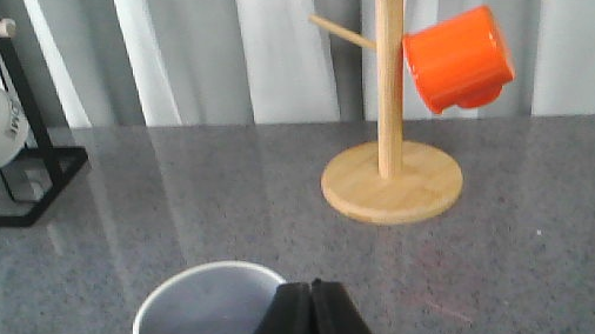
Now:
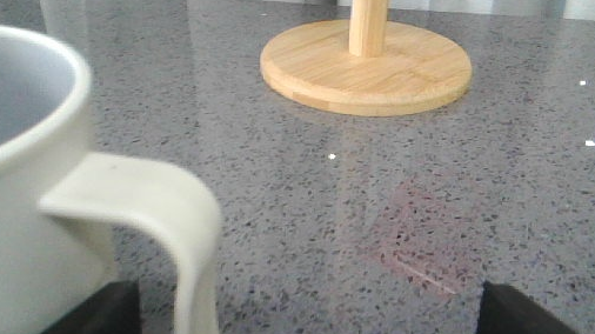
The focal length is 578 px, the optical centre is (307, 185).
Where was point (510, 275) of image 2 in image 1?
[485, 329]
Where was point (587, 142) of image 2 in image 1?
[537, 231]
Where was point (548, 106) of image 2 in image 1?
[514, 202]
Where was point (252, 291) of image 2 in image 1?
out of view
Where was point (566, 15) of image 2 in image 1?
[533, 112]
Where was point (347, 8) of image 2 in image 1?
[372, 127]
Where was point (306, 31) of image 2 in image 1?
[348, 156]
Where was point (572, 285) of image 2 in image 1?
[519, 333]
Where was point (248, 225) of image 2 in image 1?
hidden
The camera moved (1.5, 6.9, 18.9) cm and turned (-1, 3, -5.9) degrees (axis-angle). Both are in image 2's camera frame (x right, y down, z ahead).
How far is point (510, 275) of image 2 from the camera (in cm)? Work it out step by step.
Match in image 1: (485, 329)
Lens distortion: small
Without the rotation = (485, 329) rotated by (1, -3, 5.9) degrees = (437, 332)
Disparity in x = 437 - 510 = -73 px
Pixels from centre = 437 - 307 = 130 px
Depth = (focal length · move right - pixels from centre · move ahead) / disparity = (578 · 1.5 - 130 · 18.9) / (-73) = (867 - 2457) / (-73) = -1590 / (-73) = 21.8 cm
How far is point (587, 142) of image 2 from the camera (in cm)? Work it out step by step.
Match in image 1: (537, 231)
Lens distortion: small
Without the rotation = (537, 231) rotated by (1, -3, 5.9) degrees = (497, 241)
Disparity in y = 241 - 142 = 99 px
Pixels from centre = 241 - 185 = 56 px
Depth = (focal length · move down - pixels from centre · move ahead) / disparity = (578 · 6.9 - 56 · 18.9) / 99 = (3988.2 - 1058.4) / 99 = 2929.8 / 99 = 29.6 cm
